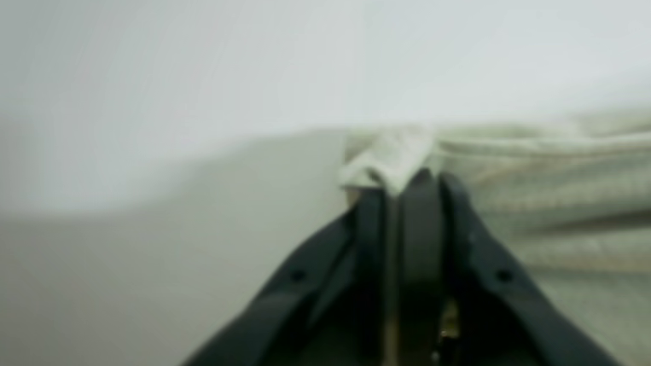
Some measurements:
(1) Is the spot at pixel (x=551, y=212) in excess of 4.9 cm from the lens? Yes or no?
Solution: Yes
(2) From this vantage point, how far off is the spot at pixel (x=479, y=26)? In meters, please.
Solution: About 0.128 m
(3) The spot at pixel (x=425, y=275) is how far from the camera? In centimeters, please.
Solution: About 9.0 cm
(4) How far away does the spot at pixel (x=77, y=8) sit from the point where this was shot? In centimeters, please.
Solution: About 18.4 cm
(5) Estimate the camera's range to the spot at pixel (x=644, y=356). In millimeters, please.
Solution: About 107 mm
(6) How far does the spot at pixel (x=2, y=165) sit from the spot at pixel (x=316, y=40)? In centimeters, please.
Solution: About 14.0 cm
